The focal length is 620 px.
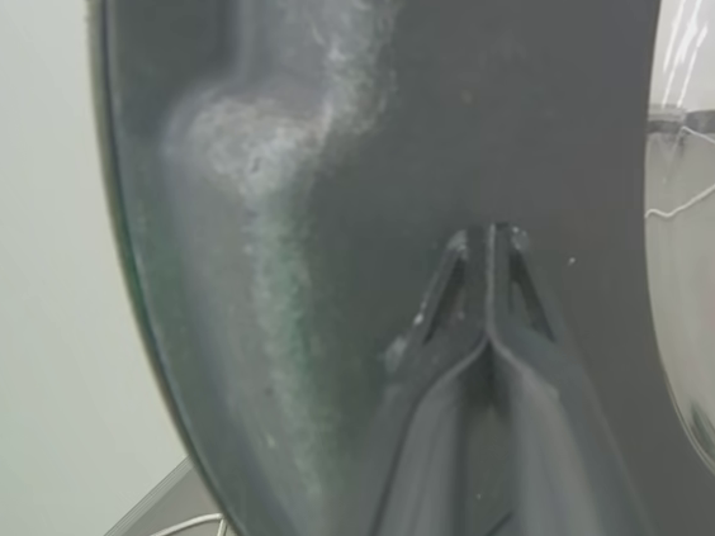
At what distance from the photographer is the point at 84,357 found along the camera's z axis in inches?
25.98

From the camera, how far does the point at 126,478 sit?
740 mm

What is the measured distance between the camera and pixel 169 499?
85.4 cm

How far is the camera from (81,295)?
63.4cm

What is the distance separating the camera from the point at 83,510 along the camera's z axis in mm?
723

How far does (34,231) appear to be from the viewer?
0.593 m

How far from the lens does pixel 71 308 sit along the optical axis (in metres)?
0.634

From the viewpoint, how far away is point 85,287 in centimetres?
63.3

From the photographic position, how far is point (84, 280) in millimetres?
630
